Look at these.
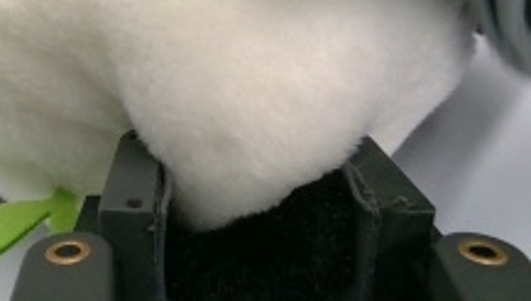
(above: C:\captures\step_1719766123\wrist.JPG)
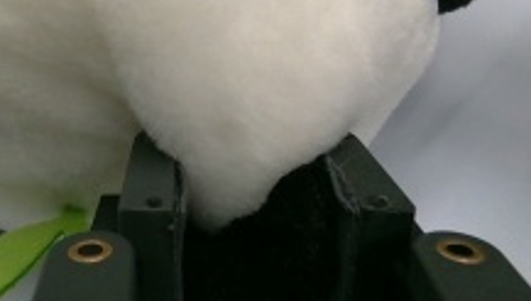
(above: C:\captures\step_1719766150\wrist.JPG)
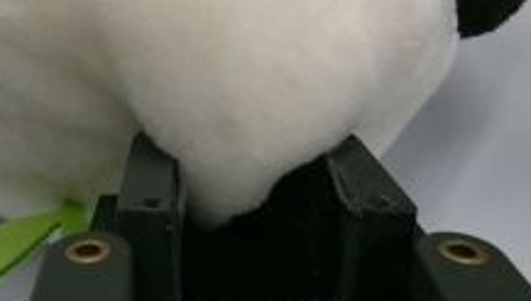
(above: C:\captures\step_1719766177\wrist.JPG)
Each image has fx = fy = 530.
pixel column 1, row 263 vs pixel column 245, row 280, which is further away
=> pixel column 1, row 263
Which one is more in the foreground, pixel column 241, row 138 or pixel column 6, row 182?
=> pixel column 241, row 138
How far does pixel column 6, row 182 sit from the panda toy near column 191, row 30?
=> approx. 5.7 centimetres
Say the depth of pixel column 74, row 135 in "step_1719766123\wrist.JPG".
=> approx. 9.7 centimetres
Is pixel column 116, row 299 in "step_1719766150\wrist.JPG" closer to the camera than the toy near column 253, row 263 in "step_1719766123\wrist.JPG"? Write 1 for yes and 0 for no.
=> 1
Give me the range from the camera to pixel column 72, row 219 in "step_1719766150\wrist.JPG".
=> approx. 11.7 centimetres
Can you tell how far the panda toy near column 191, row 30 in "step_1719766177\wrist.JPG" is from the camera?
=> approx. 9.6 centimetres
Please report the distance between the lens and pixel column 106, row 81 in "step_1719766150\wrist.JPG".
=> approx. 8.8 centimetres
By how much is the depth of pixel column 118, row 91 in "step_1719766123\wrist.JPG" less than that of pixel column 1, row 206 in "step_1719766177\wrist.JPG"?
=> 3.3 centimetres
